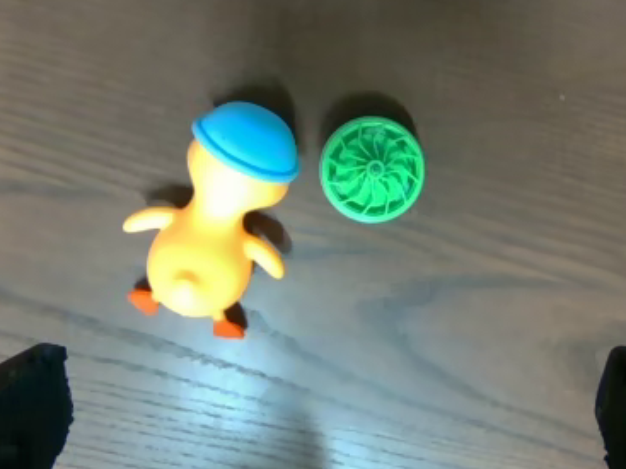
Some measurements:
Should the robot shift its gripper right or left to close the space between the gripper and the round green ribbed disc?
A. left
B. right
B
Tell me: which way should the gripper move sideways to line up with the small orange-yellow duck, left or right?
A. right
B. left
B
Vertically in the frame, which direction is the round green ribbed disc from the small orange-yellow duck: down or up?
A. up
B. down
A
